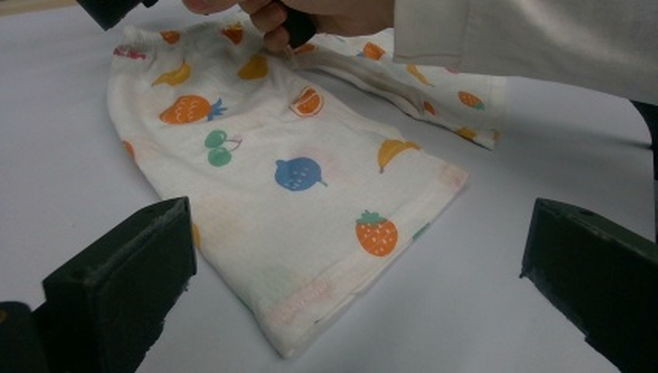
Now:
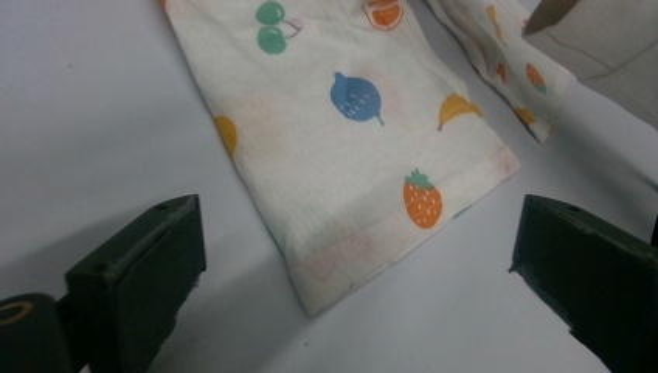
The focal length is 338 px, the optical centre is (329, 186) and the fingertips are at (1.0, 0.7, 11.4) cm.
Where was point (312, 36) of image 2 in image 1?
[252, 142]
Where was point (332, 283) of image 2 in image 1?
[297, 324]
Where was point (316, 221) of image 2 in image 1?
[277, 278]
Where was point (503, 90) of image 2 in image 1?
[438, 121]
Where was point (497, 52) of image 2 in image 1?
[419, 94]
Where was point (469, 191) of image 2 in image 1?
[423, 212]
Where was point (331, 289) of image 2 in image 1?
[296, 329]
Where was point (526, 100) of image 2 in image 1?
[462, 120]
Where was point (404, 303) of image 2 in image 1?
[380, 327]
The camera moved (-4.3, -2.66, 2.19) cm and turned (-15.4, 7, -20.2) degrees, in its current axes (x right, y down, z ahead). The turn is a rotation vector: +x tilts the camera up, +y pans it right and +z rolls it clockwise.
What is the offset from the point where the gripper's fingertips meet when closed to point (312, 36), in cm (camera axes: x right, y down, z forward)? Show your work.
Same point in image 1: (252, 142)
Lens distortion: small
Corrected for the turn = (252, 142) rotated by (15.4, -7, 20.2) degrees = (239, 6)
Shift in x = 239 - 312 = -73 px
Pixels from centre = 239 - 329 = -90 px
Depth = (focal length * move right - pixels from centre * move ahead) / shift = (338 * (-4.3) - (-90) * 2.19) / (-73) = (-1453.4 - (-197.1)) / (-73) = -1256.3 / (-73) = 17.2 cm
Right of the camera = (x - centre x) * depth / focal length = (312 - 329) * 17.2 / 338 = -0.9 cm
Down from the camera = (y - centre y) * depth / focal length = (36 - 186) * 17.2 / 338 = -7.6 cm
From the fingertips = (right, down, depth) - fingertips = (-0.9, -7.6, 17.2) - (1.0, 0.7, 11.4) = (-1.9, -8.3, 5.8) cm
Between the fingers? no
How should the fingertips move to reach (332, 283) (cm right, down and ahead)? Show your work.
Same point in image 1: (297, 324)
Lens distortion: small
Corrected for the turn = (297, 324) rotated by (15.4, -7, 20.2) degrees = (230, 205)
Shift in x = 230 - 332 = -102 px
Pixels from centre = 230 - 329 = -99 px
Depth = (focal length * move right - pixels from centre * move ahead) / shift = (338 * (-4.3) - (-99) * 2.19) / (-102) = (-1453.4 - (-216.81)) / (-102) = -1236.59 / (-102) = 12.1 cm
Right of the camera = (x - centre x) * depth / focal length = (332 - 329) * 12.1 / 338 = 0.1 cm
Down from the camera = (y - centre y) * depth / focal length = (283 - 186) * 12.1 / 338 = 3.5 cm
From the fingertips = (right, down, depth) - fingertips = (0.1, 3.5, 12.1) - (1.0, 0.7, 11.4) = (-0.9, 2.8, 0.7) cm
Between the fingers? no
